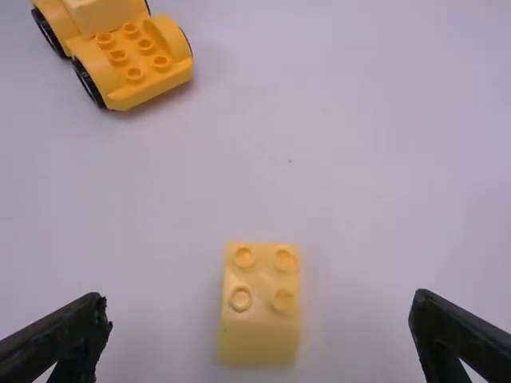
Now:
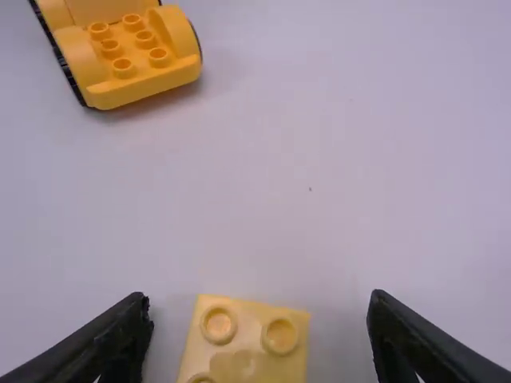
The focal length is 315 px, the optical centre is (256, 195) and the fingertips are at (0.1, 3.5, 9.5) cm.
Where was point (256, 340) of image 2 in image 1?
[269, 263]
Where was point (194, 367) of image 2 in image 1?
[232, 283]
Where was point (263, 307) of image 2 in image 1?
[270, 245]
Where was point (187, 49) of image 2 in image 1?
[182, 53]
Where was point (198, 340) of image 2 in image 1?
[232, 267]
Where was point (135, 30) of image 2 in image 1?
[133, 38]
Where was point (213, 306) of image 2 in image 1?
[238, 246]
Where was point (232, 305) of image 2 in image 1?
[250, 246]
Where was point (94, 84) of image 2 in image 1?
[113, 92]
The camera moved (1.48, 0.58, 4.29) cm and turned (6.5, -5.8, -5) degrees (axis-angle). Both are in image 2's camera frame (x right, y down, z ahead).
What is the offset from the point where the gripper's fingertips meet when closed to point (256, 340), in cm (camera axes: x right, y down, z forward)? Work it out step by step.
Match in image 1: (269, 263)
Lens distortion: small
Without the rotation = (269, 263) rotated by (-6.5, 5.8, 5) degrees = (294, 305)
Parallax in x = 294 - 256 = 38 px
Pixels from centre = 294 - 256 = 38 px
Depth = (focal length · move right - pixels from centre · move ahead) / parallax = (315 · 1.48 - 38 · 4.29) / 38 = (466.2 - 163.02) / 38 = 303.18 / 38 = 8.0 cm
Right of the camera = (x - centre x) · depth / focal length = (256 - 256) · 8.0 / 315 = 0.0 cm
Down from the camera = (y - centre y) · depth / focal length = (340 - 195) · 8.0 / 315 = 3.7 cm
Offset = (right, down, depth) - fingertips = (0.0, 3.7, 8.0) - (0.1, 3.5, 9.5) = (-0.1, 0.2, -1.5) cm
Would the fingertips close on that exact spot? yes
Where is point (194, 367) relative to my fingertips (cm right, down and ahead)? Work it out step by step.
Match in image 1: (232, 283)
Lens distortion: small
Without the rotation = (232, 283) rotated by (-6.5, 5.8, 5) degrees = (254, 321)
Parallax in x = 254 - 194 = 60 px
Pixels from centre = 254 - 256 = -2 px
Depth = (focal length · move right - pixels from centre · move ahead) / parallax = (315 · 1.48 - (-2) · 4.29) / 60 = (466.2 - (-8.58)) / 60 = 474.78 / 60 = 7.9 cm
Right of the camera = (x - centre x) · depth / focal length = (194 - 256) · 7.9 / 315 = -1.6 cm
Down from the camera = (y - centre y) · depth / focal length = (367 - 195) · 7.9 / 315 = 4.3 cm
Offset = (right, down, depth) - fingertips = (-1.6, 4.3, 7.9) - (0.1, 3.5, 9.5) = (-1.7, 0.8, -1.6) cm
Would the fingertips close on that exact spot? yes
